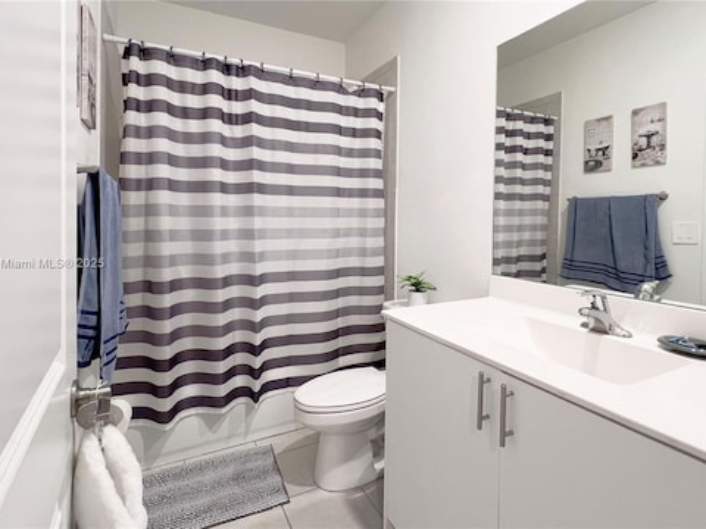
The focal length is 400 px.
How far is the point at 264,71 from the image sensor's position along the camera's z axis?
206 centimetres

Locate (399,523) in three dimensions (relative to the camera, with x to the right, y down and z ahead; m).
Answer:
(0.16, 0.85, 1.31)

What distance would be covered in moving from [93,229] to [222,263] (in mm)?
899

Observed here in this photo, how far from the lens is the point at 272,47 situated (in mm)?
2696

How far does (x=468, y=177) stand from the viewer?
1763 mm

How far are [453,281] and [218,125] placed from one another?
4.41ft

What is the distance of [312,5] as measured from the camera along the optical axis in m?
2.40

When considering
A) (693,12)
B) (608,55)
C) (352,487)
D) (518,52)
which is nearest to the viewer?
(693,12)

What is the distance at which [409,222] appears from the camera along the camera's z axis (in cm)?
221

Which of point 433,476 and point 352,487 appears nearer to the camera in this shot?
point 433,476

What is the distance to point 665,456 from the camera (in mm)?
590

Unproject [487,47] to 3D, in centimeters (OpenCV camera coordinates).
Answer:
(56, -90, 163)

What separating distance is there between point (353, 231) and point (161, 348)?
1112 mm

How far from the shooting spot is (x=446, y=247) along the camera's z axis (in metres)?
1.93

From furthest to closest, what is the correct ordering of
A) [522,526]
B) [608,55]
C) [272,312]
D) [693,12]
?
1. [272,312]
2. [608,55]
3. [693,12]
4. [522,526]

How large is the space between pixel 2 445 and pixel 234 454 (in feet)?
6.24

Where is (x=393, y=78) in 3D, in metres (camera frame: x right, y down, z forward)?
(0.24, -1.06, 2.29)

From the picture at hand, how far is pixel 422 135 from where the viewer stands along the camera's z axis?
2.07 metres

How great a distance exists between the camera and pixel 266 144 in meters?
2.09

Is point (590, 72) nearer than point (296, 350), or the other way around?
point (590, 72)

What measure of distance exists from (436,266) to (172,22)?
2074 mm

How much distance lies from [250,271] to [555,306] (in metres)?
1.43

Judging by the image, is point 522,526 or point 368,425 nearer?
point 522,526
